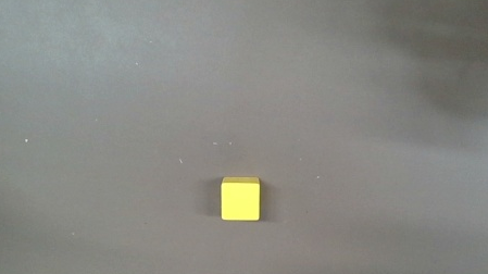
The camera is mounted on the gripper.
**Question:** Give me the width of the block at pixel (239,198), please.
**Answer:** 5.2 cm

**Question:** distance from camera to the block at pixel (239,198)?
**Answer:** 54.7 cm

